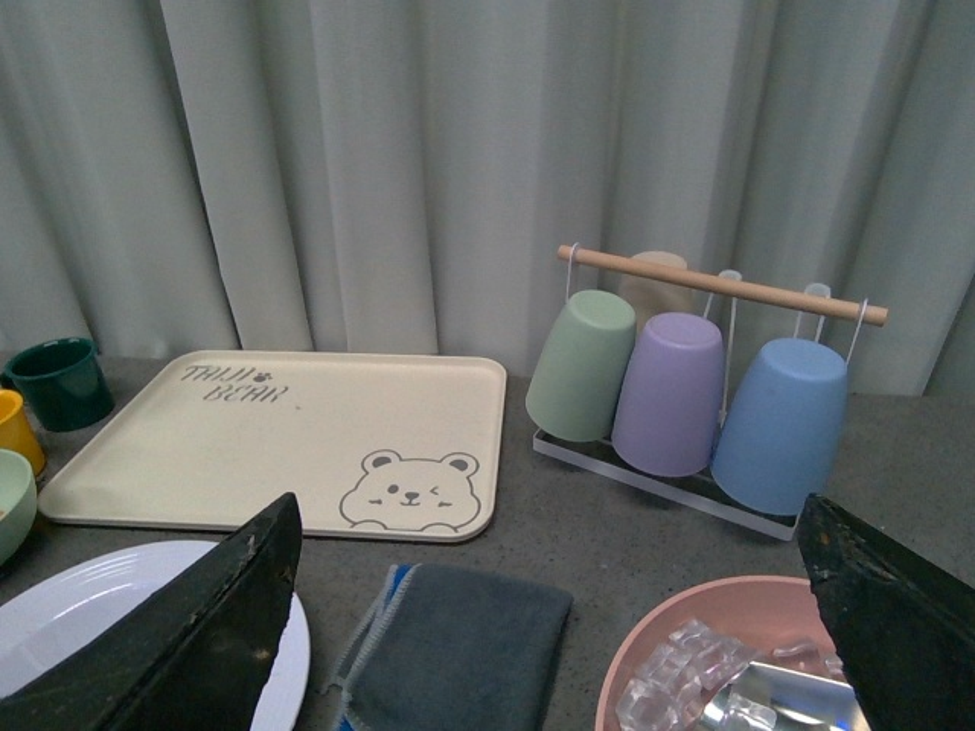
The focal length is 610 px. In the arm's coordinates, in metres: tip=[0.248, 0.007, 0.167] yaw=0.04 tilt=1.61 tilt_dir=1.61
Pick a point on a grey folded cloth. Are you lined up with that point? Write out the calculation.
Grey folded cloth: pixel (473, 640)
Spot straight below the gripper: below the image
Offset right in the image ≈ -0.026 m
Offset up in the image ≈ 0.174 m
Image right, in the arm's axes = (cos(yaw), sin(yaw)) = (cos(0.04), sin(0.04)) = (0.999, 0.040)
Image up, in the arm's axes = (-sin(yaw), cos(yaw)) = (-0.040, 0.999)
Move = offset right × image right + offset up × image up = -0.026 × (0.999, 0.040) + 0.174 × (-0.040, 0.999) = (-0.033, 0.173) m
Goal = tip + move = (0.248, 0.007) + (-0.033, 0.173) = (0.215, 0.180) m
Length of the move = √((-0.033)² + 0.173²) = 0.176 m
Lined up (within 0.02 m)? 0.176 ≥ 0.02, so no
